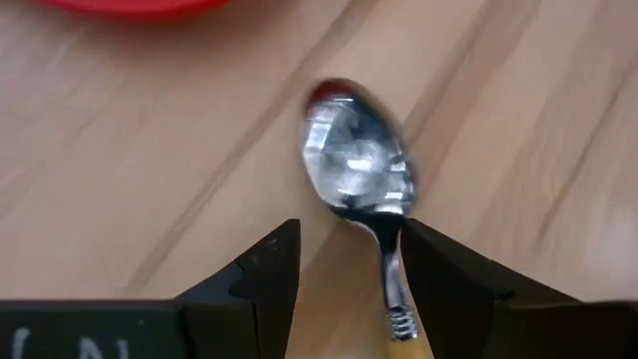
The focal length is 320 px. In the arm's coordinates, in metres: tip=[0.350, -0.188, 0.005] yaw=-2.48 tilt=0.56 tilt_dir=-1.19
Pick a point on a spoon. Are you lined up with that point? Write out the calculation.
Spoon: pixel (360, 171)
Where the gripper would land: (346, 239)
Offset right in the picture ≈ 0.003 m
Offset up in the picture ≈ 0.023 m
Picture right, in the arm's axes = (cos(yaw), sin(yaw)) = (cos(-2.48), sin(-2.48)) = (-0.789, -0.614)
Picture up, in the arm's axes = (-sin(yaw), cos(yaw)) = (0.614, -0.789)
Move = offset right × picture right + offset up × picture up = 0.003 × (-0.789, -0.614) + 0.023 × (0.614, -0.789) = (0.012, -0.020) m
Goal = tip + move = (0.350, -0.188) + (0.012, -0.020) = (0.362, -0.208) m
Length of the move = √(0.012² + (-0.020)²) = 0.023 m
Lined up (within 0.02 m)? 0.023 ≥ 0.02, so no
